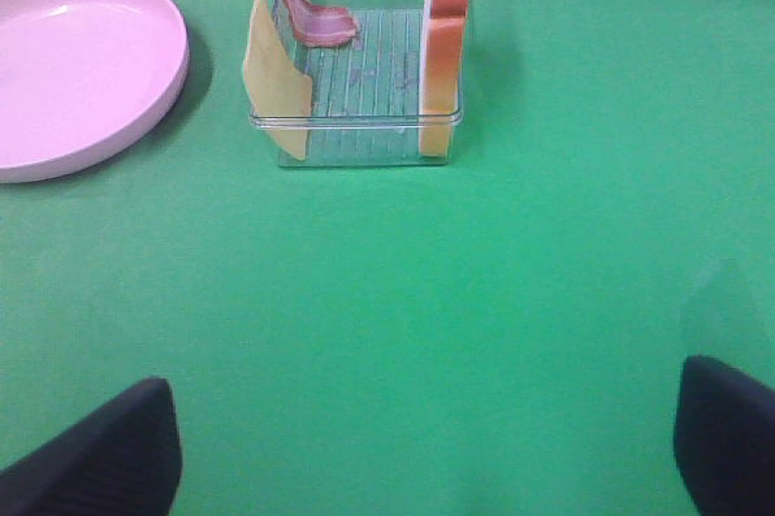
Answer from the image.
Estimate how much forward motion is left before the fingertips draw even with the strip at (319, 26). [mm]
Something like 435 mm.
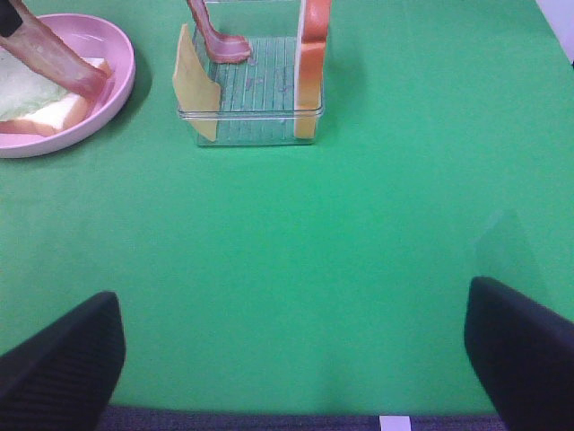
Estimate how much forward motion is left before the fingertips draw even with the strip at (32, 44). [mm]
Something like 318 mm.
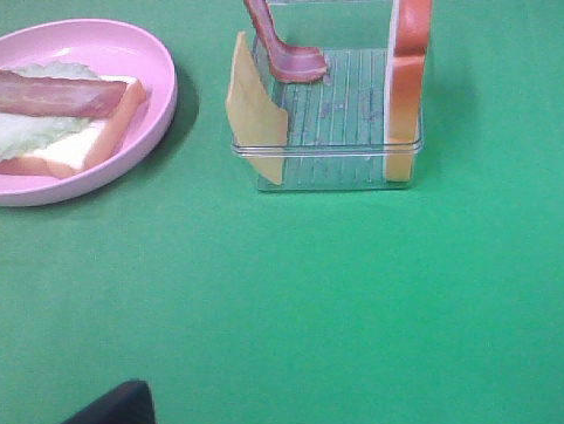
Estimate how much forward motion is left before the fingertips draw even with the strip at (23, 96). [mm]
Something like 358 mm.
